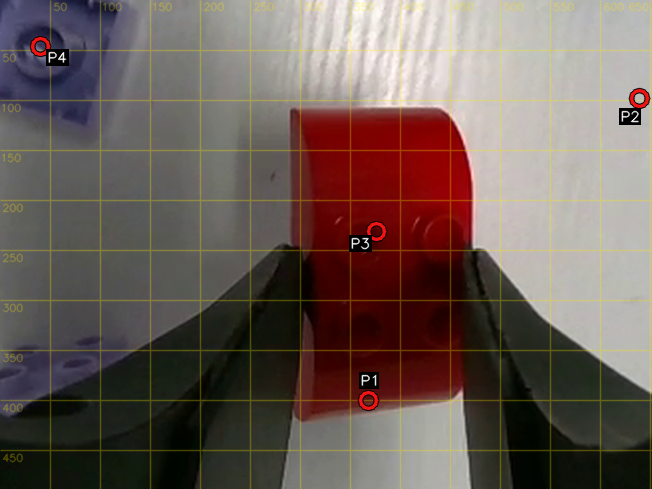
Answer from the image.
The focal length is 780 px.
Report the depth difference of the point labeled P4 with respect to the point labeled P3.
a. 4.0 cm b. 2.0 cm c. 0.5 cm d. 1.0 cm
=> a
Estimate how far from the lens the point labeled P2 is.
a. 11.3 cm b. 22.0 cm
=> b
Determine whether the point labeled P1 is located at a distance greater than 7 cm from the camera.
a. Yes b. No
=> a
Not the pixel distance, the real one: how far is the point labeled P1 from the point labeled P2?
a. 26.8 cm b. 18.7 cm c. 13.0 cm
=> c
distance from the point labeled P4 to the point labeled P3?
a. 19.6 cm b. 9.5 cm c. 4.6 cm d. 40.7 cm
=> b
